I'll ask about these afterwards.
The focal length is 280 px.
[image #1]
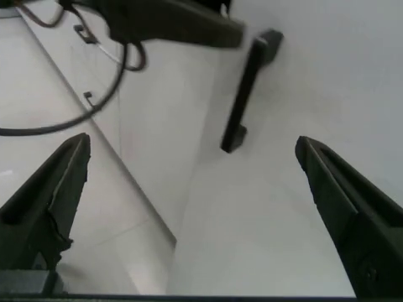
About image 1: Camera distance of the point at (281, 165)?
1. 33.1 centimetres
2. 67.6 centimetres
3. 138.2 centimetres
1.

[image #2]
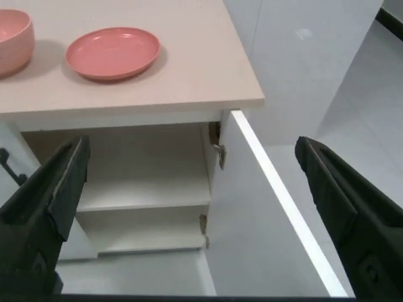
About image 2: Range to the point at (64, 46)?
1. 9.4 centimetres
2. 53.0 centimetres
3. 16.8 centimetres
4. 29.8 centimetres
2.

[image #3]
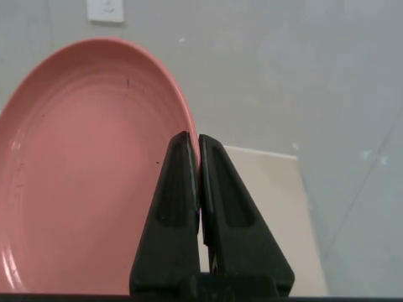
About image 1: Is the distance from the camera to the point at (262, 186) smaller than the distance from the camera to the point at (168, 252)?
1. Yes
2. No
1.

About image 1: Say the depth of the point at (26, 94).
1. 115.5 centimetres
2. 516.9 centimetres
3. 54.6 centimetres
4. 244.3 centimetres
1.

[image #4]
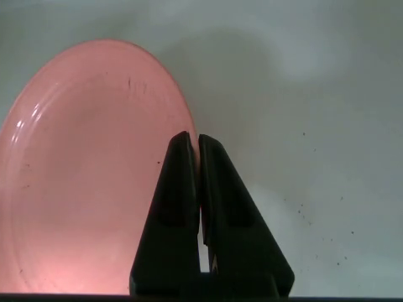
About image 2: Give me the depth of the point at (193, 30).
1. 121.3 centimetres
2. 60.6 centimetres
2.

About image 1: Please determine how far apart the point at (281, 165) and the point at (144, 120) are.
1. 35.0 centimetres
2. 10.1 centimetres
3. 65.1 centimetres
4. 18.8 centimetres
1.

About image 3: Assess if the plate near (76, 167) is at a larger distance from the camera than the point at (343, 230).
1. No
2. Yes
1.

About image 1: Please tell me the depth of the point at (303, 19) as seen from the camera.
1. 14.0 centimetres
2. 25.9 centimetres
2.

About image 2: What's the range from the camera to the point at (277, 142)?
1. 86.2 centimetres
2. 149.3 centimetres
2.

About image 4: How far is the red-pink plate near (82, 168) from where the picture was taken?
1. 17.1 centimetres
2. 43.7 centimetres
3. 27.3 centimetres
1.

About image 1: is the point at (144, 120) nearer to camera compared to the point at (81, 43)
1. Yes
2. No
1.

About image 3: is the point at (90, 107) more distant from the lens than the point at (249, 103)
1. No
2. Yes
1.

